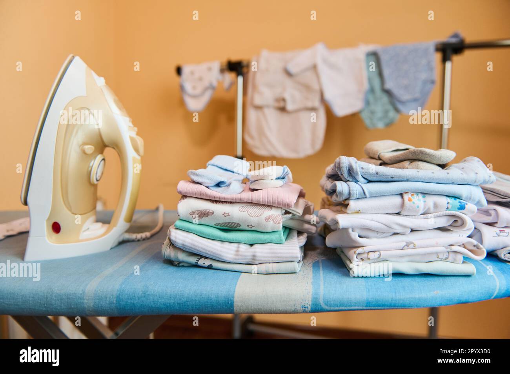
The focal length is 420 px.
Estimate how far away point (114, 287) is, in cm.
50.2
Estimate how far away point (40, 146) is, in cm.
57.6
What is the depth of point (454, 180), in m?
0.545
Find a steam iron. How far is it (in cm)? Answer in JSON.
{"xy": [77, 166], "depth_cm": 62.2}
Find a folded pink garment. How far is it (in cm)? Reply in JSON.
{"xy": [247, 195], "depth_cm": 55.1}
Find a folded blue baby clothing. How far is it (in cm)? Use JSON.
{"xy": [392, 174], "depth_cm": 54.0}
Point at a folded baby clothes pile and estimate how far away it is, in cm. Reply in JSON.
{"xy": [403, 214], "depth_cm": 54.5}
